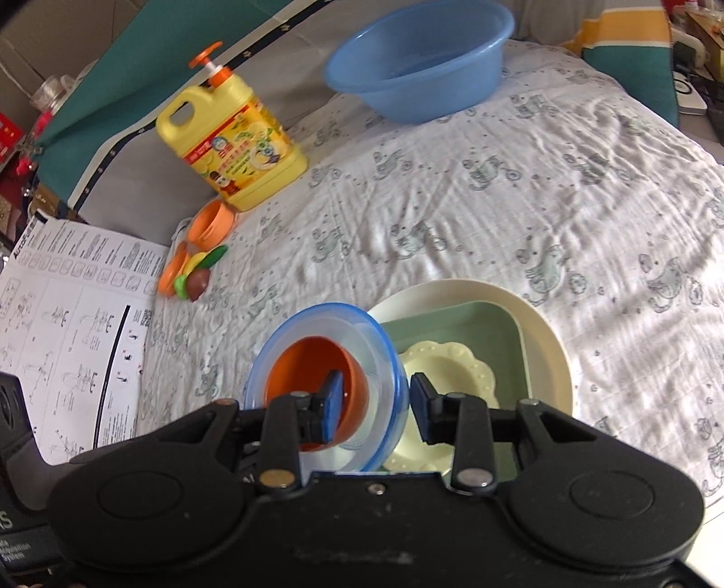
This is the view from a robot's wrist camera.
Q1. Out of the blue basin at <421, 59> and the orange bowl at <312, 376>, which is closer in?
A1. Out of the blue basin at <421, 59> and the orange bowl at <312, 376>, closest to the camera is the orange bowl.

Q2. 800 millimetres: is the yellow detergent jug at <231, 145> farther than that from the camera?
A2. no

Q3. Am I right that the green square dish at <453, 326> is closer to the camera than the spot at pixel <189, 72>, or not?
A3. yes

